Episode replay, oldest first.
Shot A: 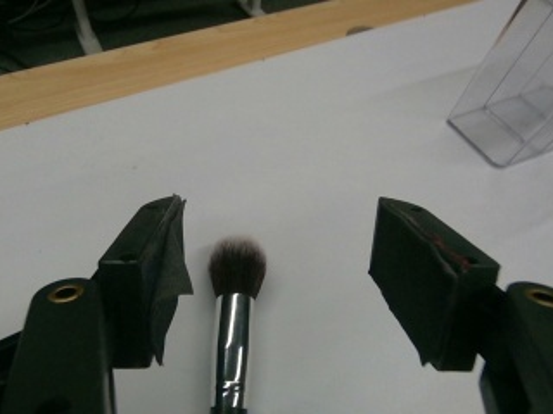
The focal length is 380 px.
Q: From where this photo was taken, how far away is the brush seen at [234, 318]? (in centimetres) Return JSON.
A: {"estimate_cm": 18.0}
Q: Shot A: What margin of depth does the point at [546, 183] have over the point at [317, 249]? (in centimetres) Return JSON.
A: {"estimate_cm": 5.7}
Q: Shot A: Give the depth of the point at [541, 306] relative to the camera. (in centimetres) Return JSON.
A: {"estimate_cm": 6.8}
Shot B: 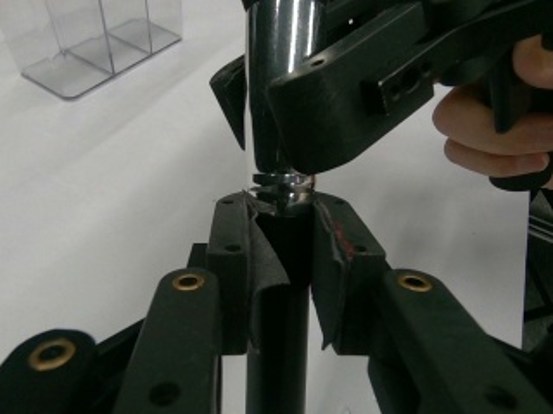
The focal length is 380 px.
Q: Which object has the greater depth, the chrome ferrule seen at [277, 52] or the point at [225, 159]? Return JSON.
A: {"estimate": "point at [225, 159]"}
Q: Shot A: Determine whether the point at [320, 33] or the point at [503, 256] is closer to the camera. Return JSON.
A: {"estimate": "point at [503, 256]"}
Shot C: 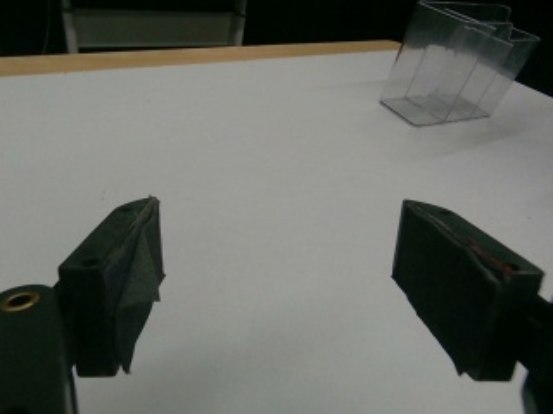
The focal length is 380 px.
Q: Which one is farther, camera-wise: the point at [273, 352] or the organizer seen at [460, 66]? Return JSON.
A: {"estimate": "organizer seen at [460, 66]"}
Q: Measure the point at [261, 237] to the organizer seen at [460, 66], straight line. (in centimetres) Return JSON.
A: {"estimate_cm": 26.5}
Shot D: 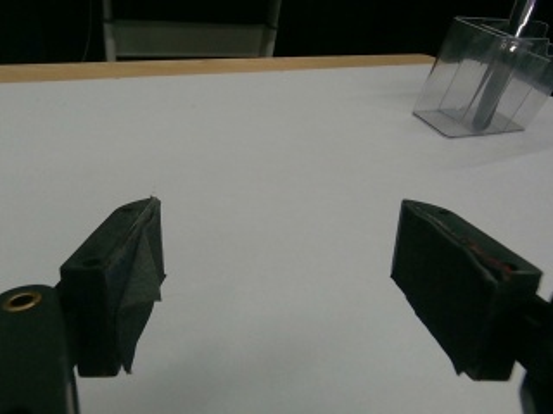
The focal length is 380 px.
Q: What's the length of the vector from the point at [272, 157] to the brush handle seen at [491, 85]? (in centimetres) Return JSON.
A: {"estimate_cm": 23.1}
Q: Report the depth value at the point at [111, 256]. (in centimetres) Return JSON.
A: {"estimate_cm": 6.8}
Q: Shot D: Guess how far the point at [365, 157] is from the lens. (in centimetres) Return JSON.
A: {"estimate_cm": 34.2}
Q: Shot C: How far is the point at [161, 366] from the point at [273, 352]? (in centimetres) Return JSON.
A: {"estimate_cm": 5.2}
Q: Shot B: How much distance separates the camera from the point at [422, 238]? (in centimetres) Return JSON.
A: {"estimate_cm": 22.8}
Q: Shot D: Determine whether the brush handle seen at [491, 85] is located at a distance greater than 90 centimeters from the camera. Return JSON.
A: {"estimate": false}
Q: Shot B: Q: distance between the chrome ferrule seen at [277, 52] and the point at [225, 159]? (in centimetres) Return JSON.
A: {"estimate_cm": 16.9}
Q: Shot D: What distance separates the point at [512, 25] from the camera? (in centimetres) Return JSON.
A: {"estimate_cm": 40.4}
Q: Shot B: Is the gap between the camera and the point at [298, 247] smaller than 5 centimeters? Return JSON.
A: {"estimate": false}
